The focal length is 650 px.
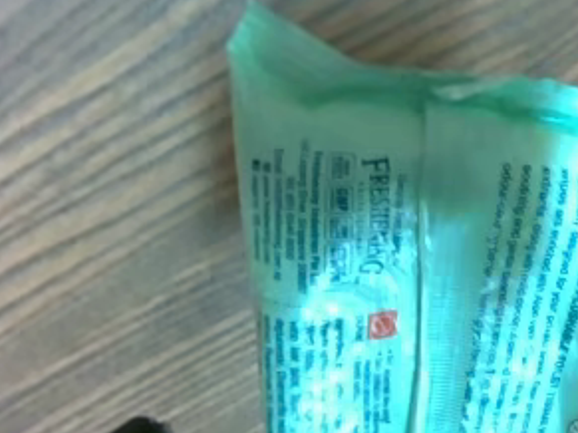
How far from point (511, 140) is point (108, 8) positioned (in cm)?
14.2

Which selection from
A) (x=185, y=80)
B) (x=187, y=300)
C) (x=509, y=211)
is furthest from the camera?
(x=187, y=300)

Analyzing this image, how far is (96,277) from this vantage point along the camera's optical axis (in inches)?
8.85

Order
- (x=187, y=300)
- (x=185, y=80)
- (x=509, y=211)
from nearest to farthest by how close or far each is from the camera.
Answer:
1. (x=509, y=211)
2. (x=185, y=80)
3. (x=187, y=300)

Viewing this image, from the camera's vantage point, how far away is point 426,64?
0.198m

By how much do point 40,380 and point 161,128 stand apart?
10.1 centimetres

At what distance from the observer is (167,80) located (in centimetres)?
20.2

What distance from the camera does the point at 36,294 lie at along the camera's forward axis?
227 mm

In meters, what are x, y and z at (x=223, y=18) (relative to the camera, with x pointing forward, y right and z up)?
(0.196, -0.018, 0.058)

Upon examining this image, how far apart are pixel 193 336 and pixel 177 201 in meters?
0.049

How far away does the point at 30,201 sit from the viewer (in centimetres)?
21.6

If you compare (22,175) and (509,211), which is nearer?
(509,211)

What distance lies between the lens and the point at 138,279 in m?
0.225

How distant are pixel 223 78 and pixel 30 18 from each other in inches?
2.18

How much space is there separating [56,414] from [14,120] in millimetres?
105

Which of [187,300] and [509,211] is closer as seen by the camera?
[509,211]

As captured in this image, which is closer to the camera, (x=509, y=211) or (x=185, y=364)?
(x=509, y=211)

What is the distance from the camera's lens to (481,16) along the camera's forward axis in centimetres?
19.2

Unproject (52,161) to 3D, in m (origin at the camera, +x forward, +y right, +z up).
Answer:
(0.212, -0.071, 0.017)

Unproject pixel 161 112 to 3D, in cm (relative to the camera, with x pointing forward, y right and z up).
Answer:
(20.6, -3.8, 3.2)

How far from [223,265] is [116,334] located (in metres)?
0.045

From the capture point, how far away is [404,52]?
7.76 inches

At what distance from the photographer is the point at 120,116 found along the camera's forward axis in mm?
207
